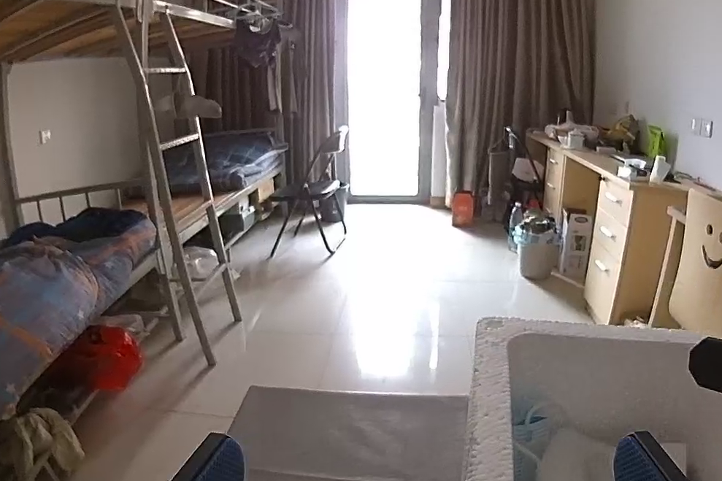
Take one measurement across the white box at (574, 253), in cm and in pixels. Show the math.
Actual size ≈ 40.3 cm
Edges: (573, 279), (578, 209)
Size in pixels = √((578 − 573)² + (279 − 209)²) = 70 px
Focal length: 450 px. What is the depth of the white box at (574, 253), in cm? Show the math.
Depth = focal length × actual size / size in pixels = 450 × 40.3 / 70 = 259.1 cm
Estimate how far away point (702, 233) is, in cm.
109.5
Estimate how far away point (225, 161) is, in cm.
275.6
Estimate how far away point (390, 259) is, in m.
2.74
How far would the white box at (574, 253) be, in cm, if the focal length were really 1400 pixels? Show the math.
Depth = focal length × actual size / size in pixels = 1400 × 40.3 / 70 = 806.0 cm
